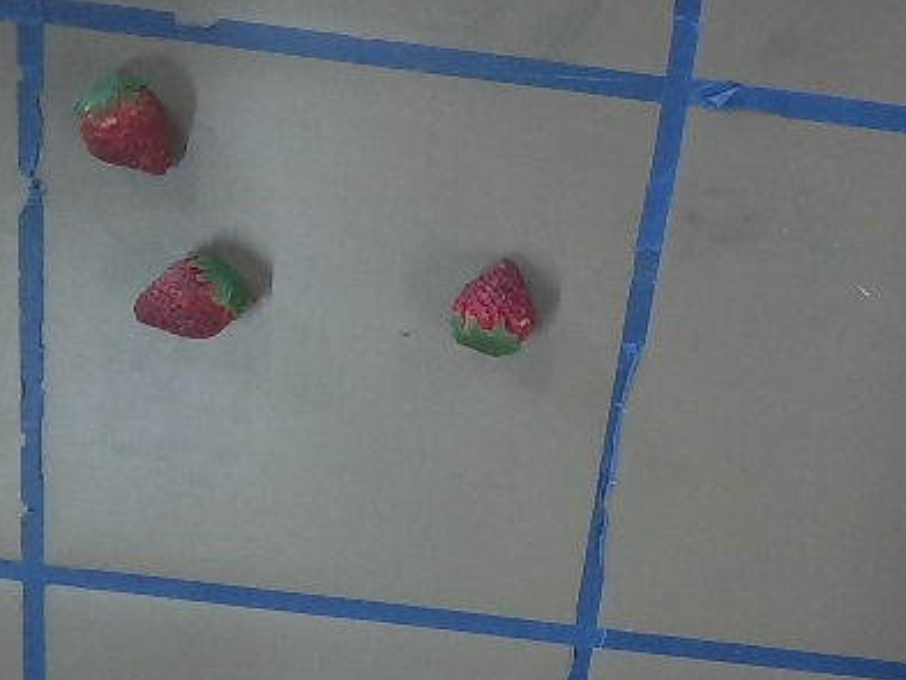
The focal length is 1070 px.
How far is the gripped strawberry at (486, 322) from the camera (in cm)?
41.3
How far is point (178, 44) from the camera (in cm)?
39.8
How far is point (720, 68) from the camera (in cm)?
39.9
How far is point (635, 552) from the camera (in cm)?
45.8
